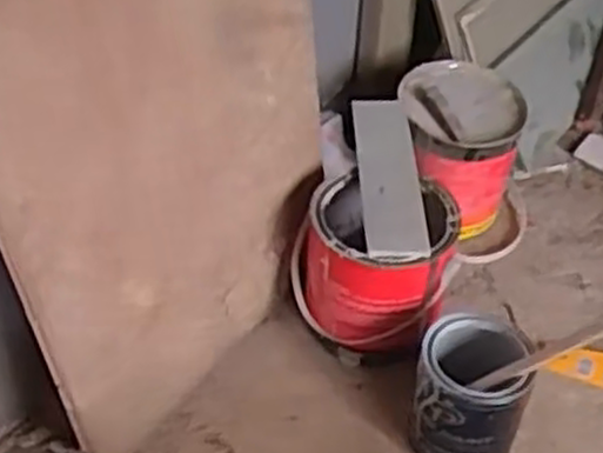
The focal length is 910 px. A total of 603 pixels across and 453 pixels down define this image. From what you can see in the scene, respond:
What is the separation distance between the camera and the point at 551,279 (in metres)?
1.07

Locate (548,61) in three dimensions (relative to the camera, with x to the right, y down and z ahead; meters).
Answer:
(0.342, -0.227, 1.244)

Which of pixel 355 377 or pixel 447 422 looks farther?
pixel 355 377

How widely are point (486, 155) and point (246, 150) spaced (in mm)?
294

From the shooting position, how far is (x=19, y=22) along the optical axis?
0.61 meters

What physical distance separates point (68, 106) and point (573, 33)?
0.86 m

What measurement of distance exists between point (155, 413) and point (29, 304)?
0.22 meters

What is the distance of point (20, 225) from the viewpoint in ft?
2.22

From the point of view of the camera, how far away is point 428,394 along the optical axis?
82.1cm

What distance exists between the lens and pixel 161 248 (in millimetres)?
833

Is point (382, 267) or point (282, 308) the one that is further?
point (282, 308)

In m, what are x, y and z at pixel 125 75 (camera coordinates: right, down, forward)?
(-0.136, -0.117, 0.733)

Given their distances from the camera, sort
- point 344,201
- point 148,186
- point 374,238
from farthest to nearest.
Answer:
point 344,201
point 374,238
point 148,186

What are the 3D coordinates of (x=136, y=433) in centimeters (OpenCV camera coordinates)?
(-15.3, 19.5, 86.5)

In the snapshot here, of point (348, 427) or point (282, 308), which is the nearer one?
point (348, 427)

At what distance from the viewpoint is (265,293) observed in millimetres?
990

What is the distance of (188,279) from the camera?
0.88m

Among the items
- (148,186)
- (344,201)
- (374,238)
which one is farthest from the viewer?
(344,201)

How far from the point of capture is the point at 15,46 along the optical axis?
2.028ft

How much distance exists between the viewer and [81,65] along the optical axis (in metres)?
0.69

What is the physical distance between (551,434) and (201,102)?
0.48m

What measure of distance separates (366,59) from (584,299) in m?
0.41

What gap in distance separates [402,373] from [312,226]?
186mm
